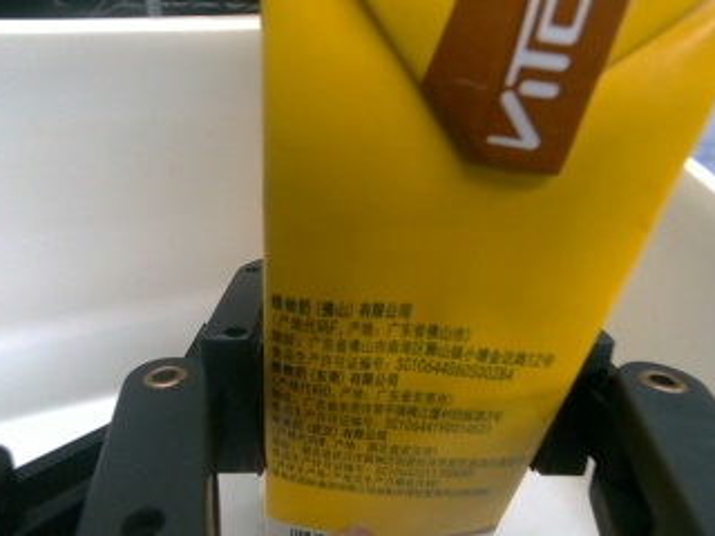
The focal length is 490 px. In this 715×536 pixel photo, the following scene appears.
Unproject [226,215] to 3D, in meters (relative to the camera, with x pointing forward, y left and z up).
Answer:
(0.127, 0.035, 0.014)

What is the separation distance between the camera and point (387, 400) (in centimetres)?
6.9

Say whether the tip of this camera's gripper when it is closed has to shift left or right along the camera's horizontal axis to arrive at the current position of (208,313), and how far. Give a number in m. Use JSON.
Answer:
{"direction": "left", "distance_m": 0.050}

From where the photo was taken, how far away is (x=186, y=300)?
0.14 metres

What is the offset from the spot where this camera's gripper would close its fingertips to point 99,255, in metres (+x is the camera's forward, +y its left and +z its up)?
(0.006, 0.070, 0.010)

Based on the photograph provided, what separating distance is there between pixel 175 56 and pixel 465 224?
0.07 meters

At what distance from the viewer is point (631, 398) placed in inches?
2.58

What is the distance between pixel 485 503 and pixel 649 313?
55 millimetres

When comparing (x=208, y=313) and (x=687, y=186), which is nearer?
(x=687, y=186)

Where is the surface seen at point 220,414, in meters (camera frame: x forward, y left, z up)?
(0.075, 0.022, -0.023)

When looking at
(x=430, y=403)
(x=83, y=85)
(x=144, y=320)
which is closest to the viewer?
(x=430, y=403)

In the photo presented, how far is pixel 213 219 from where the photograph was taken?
0.13 meters

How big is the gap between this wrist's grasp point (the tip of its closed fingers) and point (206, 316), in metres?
0.06

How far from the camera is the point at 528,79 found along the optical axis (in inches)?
1.79

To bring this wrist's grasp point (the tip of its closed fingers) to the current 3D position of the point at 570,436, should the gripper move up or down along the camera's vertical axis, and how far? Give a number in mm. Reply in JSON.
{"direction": "down", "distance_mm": 21}

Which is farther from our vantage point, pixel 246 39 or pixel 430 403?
pixel 246 39

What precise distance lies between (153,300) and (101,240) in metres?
0.03

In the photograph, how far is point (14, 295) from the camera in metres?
0.12

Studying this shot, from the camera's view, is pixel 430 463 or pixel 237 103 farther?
pixel 237 103

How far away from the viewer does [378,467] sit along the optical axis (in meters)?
0.08

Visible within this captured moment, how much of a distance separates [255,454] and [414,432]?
0.03 metres

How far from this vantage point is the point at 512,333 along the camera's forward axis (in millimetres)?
63

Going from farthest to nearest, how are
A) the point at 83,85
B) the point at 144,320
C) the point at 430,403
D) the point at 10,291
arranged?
the point at 144,320
the point at 10,291
the point at 83,85
the point at 430,403

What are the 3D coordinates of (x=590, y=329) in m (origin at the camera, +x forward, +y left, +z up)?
(0.063, -0.029, -0.008)

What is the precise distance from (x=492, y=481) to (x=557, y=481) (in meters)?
0.06

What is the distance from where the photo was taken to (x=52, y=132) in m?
0.10
